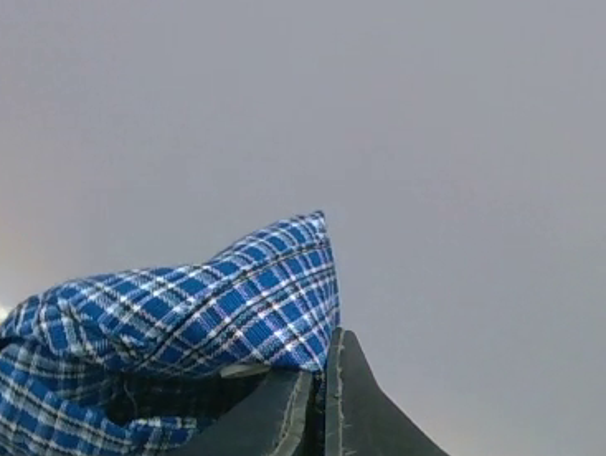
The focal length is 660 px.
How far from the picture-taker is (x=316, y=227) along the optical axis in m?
0.147

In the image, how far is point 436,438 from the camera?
1.511 feet

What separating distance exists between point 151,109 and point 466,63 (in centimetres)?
18.5

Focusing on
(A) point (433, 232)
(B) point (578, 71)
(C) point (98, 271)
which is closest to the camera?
(B) point (578, 71)

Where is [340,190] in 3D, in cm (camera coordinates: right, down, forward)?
(2.3, -2.1, 38.3)

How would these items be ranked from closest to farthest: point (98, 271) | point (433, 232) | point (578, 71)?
point (578, 71) < point (433, 232) < point (98, 271)

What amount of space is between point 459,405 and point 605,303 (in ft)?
0.417

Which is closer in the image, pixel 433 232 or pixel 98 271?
pixel 433 232

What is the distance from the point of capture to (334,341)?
0.444 feet

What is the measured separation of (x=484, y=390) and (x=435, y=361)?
1.56 inches

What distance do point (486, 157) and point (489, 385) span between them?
0.164 meters

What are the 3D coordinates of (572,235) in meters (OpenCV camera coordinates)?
(0.149, 0.004, 0.352)

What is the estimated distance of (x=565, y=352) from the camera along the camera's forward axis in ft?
1.282

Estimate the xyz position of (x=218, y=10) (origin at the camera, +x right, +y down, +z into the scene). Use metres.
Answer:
(-0.044, -0.113, 0.351)

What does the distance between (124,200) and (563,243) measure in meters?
0.275

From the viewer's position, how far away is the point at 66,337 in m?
0.123

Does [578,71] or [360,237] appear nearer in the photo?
[578,71]

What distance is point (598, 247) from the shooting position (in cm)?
35.0

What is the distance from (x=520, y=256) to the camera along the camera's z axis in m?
0.368

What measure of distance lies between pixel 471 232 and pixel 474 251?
1.3cm

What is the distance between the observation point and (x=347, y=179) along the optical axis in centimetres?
37.8

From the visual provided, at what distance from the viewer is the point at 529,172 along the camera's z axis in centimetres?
34.1

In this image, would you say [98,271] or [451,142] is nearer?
[451,142]
